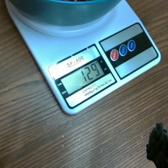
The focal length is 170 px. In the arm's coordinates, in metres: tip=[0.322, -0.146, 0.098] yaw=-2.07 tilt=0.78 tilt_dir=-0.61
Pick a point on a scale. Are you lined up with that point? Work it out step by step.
Scale: at (83, 65)
Spot straight below the gripper: (62, 133)
Gap right in the picture ~ 0.021 m
Gap up in the picture ~ 0.078 m
Picture right, in the arm's axes = (cos(yaw), sin(yaw)) = (cos(-2.07), sin(-2.07)) = (-0.479, -0.878)
Picture up, in the arm's axes = (-sin(yaw), cos(yaw)) = (0.878, -0.479)
Move = gap right * picture right + gap up * picture up = 0.021 * (-0.479, -0.878) + 0.078 * (0.878, -0.479) = (0.058, -0.056) m
Target = tip + move = (0.322, -0.146) + (0.058, -0.056) = (0.380, -0.202) m
Distance to move = sqrt(0.058**2 + (-0.056)**2) = 0.081 m
Lined up (within 0.02 m)? 0.081 >= 0.02, so no
